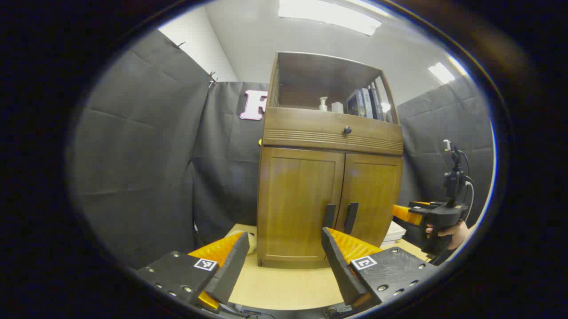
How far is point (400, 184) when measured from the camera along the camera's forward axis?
1.353 ft

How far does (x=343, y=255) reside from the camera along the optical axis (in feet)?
0.275

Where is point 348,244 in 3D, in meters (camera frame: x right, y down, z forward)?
(0.060, 0.089, 0.101)

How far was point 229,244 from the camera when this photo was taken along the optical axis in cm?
10.8

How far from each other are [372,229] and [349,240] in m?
0.454

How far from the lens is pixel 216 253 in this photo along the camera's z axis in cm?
8.7

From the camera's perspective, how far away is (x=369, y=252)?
0.079 m

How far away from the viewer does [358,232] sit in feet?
1.314

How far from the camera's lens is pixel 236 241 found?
116 millimetres

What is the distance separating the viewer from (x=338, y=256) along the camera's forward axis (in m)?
0.084

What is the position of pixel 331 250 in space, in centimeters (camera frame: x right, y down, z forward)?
(4.3, 9.5, 10.0)

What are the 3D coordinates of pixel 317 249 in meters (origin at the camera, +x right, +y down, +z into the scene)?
(0.123, 0.370, 0.415)

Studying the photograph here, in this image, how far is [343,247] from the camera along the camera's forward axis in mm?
97

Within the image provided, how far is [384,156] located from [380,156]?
22 millimetres
